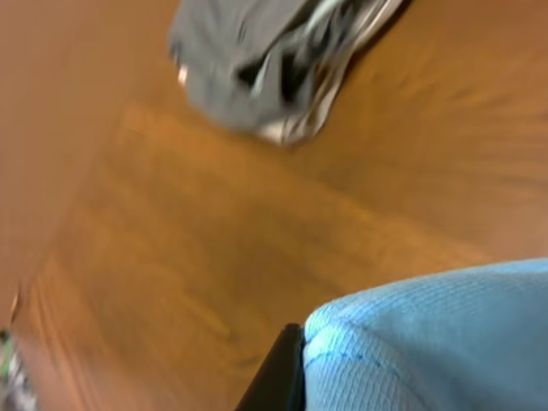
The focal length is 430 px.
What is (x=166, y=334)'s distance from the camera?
472mm

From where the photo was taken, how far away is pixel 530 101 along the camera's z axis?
0.949 ft

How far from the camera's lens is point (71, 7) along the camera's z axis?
25.00 inches

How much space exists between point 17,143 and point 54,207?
0.12m

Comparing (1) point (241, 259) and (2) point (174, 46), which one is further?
(2) point (174, 46)

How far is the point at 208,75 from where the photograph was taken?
0.48 metres

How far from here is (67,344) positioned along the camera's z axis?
0.60 m

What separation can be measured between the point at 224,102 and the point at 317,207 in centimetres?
16.2

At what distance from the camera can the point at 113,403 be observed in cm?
49.4

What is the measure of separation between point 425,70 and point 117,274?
0.45 m

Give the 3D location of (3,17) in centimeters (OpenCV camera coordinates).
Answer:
(-36.7, -25.6, 59.7)

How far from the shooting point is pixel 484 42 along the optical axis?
32.8 centimetres

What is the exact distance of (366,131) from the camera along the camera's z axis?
1.244 feet

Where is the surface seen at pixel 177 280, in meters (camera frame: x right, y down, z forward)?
(-0.107, 0.084, 0.490)

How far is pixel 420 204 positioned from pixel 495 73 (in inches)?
4.65

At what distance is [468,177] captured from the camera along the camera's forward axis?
0.995 feet

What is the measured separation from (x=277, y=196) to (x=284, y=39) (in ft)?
0.49

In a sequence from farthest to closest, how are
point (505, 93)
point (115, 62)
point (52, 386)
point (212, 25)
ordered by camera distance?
point (115, 62)
point (52, 386)
point (212, 25)
point (505, 93)

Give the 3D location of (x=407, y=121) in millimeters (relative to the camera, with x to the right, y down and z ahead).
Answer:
(115, -73, 354)

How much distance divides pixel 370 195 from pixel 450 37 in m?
0.15

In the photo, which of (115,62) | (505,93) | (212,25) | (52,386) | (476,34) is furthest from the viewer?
(115,62)

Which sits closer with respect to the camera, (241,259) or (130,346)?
(241,259)
